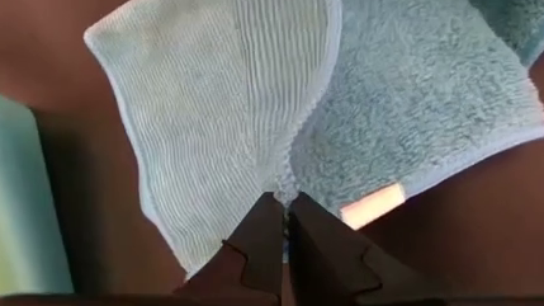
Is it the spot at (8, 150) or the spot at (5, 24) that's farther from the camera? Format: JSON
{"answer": "spot at (5, 24)"}

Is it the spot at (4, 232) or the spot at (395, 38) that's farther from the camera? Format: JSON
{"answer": "spot at (4, 232)"}

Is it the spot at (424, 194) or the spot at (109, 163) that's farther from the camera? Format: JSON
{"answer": "spot at (109, 163)"}

